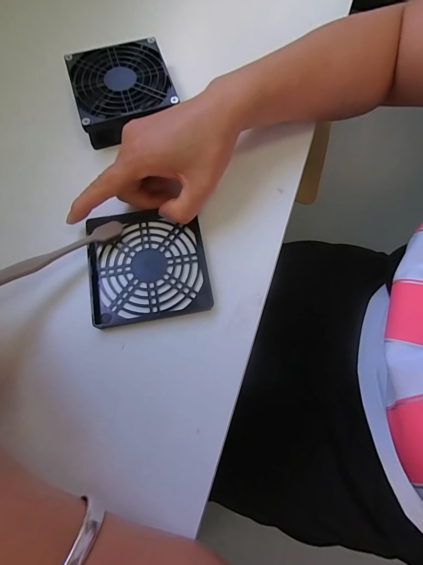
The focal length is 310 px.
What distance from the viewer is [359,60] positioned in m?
0.27

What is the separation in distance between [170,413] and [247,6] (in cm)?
57.6

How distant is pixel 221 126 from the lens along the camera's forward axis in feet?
0.77

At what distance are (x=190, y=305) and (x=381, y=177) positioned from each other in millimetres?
769

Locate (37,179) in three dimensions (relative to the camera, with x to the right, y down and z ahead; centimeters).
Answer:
(-29.5, -17.5, 51.9)

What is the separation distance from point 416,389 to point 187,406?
0.17 m

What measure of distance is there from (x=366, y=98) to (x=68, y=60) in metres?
0.29

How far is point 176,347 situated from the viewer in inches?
9.78

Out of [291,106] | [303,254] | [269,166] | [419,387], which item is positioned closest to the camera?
[419,387]

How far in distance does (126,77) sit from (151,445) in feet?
1.05

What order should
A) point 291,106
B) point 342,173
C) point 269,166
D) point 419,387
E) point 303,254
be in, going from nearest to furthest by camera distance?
1. point 419,387
2. point 291,106
3. point 269,166
4. point 303,254
5. point 342,173

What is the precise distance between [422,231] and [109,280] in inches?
10.31

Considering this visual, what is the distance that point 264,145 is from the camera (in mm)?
305

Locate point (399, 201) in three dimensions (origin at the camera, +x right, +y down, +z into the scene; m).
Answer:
(0.503, -0.216, 0.815)

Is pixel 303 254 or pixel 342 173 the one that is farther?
pixel 342 173

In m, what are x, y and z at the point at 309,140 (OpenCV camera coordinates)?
(0.100, -0.145, 0.312)

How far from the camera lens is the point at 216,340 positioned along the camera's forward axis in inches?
9.87

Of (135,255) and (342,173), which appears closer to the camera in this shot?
(135,255)

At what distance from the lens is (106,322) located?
9.62 inches

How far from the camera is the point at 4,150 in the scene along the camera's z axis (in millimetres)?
481

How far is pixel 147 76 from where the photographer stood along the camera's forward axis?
0.957 ft

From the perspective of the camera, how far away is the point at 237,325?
25.2 cm

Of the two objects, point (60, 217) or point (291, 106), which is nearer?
point (291, 106)
